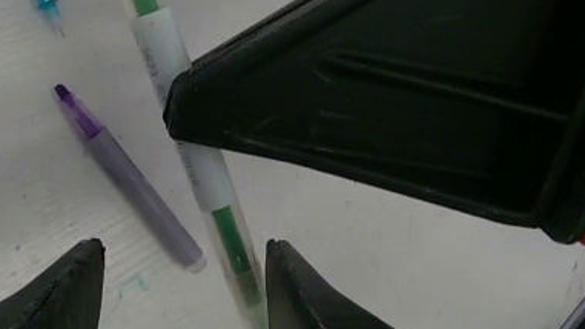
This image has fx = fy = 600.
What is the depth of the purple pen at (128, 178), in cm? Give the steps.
Real size ≈ 10.8 cm
Opposite edges: (56, 86), (198, 269)
Size in the image = sqrt((198 - 56)^2 + (269 - 86)^2) = 232 px
Distance from the camera = focal length * real size / size in the image = 600 * 10.8 / 232 = 27.9 cm
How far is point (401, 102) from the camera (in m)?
0.123
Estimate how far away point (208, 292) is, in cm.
28.9
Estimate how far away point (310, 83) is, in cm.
12.3
